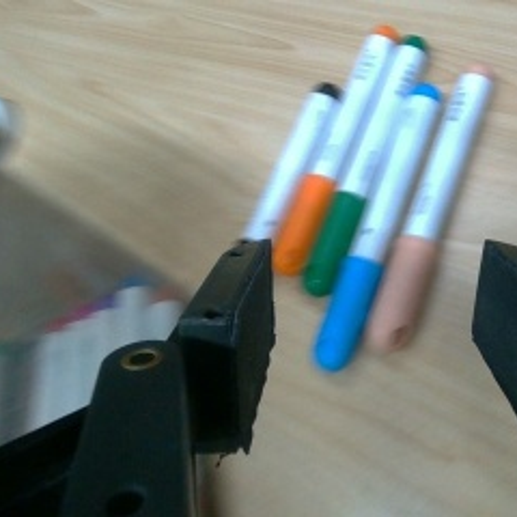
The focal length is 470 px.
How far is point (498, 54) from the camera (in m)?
0.221
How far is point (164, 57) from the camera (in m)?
0.297
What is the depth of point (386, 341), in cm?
18.1
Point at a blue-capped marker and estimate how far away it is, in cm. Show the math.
Location: (362, 263)
Endpoints: (327, 370), (426, 85)
Apparent span = sqrt((426 - 327)**2 + (370 - 85)**2) = 302 px
True span ~ 13.3 cm
Depth = focal length * true span / apparent span = 470 * 13.3 / 302 = 20.7 cm
